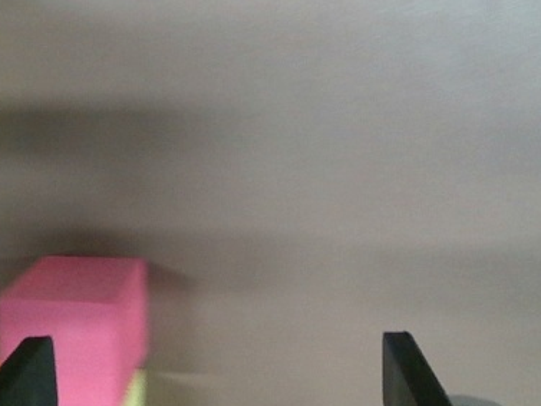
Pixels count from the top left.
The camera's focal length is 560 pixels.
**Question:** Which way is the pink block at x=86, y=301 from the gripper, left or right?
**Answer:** Left

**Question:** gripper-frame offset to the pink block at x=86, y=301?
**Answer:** 7.1 centimetres to the left, 3.1 centimetres down, 10.2 centimetres forward

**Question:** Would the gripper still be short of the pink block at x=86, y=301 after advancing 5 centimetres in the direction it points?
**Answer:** Yes

